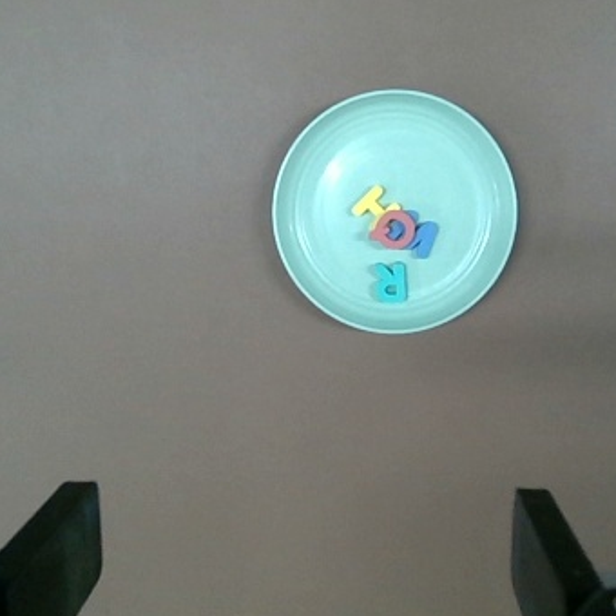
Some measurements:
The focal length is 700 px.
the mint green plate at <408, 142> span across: 19.8 centimeters
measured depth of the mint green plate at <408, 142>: 58.6 centimeters
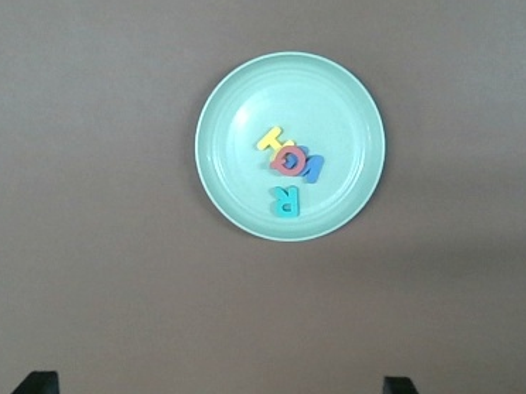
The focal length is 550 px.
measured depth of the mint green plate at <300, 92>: 58.8 centimeters
